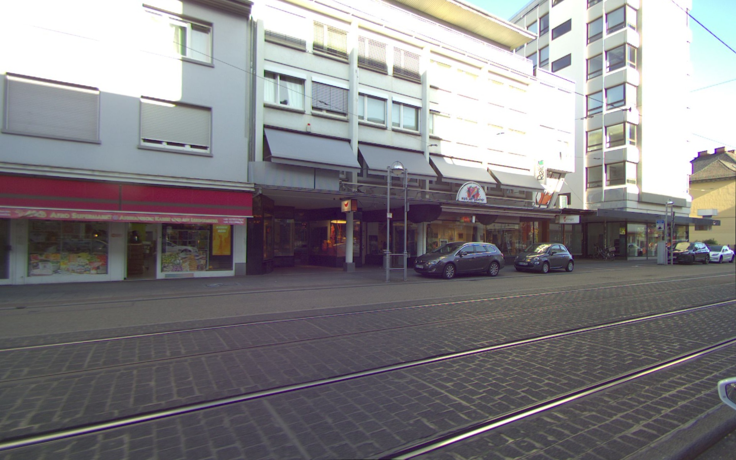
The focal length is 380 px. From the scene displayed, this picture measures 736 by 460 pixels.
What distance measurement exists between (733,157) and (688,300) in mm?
69579

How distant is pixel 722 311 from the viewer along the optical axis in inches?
303

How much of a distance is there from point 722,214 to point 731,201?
1695mm

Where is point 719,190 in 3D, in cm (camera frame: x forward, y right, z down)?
(4544, 4200, -493)

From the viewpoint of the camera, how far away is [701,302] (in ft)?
29.6

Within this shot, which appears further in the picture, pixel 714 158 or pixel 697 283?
pixel 714 158

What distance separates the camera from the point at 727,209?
44.8m

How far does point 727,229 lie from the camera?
44.8 metres

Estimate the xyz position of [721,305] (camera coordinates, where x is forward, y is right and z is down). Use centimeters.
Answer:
(845, 785, 157)

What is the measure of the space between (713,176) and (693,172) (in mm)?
2754

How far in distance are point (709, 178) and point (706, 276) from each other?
41930 millimetres

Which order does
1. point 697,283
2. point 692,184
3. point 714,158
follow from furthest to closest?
point 714,158
point 692,184
point 697,283

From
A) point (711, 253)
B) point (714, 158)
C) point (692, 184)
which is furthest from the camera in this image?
point (714, 158)

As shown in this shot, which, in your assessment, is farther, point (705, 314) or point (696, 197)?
point (696, 197)

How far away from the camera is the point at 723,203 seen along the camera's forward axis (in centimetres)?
4513

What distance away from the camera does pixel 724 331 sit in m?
6.06

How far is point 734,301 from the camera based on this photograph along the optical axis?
9.11 m

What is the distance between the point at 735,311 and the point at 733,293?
3.62 meters

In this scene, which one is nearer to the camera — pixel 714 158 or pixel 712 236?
pixel 712 236

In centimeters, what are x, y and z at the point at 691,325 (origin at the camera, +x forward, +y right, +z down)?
(646, 549, 153)

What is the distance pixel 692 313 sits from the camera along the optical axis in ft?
24.9

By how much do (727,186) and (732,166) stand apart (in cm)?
615

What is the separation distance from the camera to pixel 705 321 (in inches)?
269
